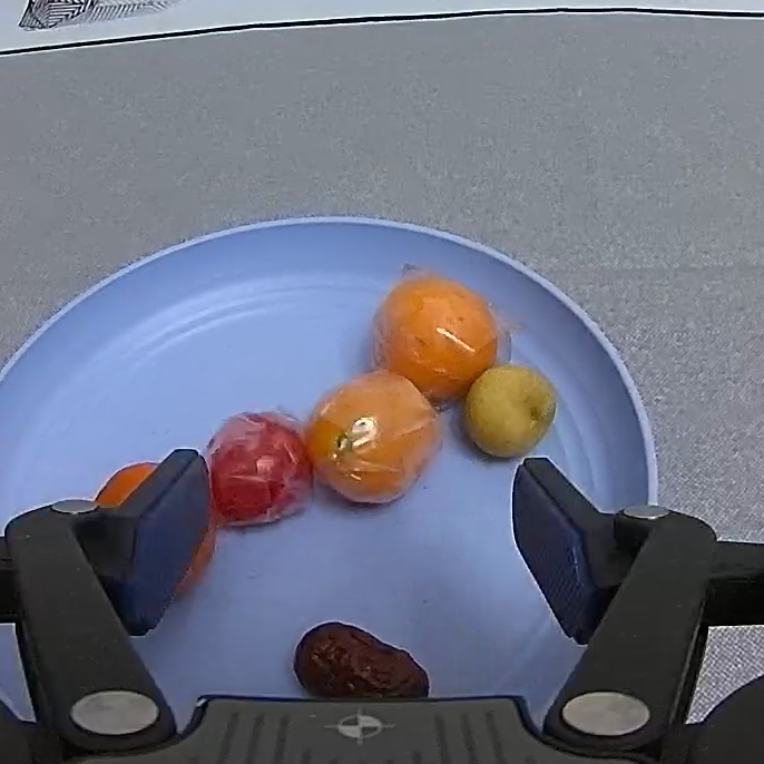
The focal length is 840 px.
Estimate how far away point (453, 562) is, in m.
0.218
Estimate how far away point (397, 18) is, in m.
0.468
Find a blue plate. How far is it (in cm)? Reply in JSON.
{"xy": [193, 333], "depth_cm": 28.8}
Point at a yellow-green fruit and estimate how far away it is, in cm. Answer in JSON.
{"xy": [510, 411], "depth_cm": 23.0}
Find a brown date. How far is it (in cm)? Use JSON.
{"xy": [360, 662], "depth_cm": 18.1}
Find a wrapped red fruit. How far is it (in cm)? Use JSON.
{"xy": [260, 467], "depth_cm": 22.2}
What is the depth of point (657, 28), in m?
0.435
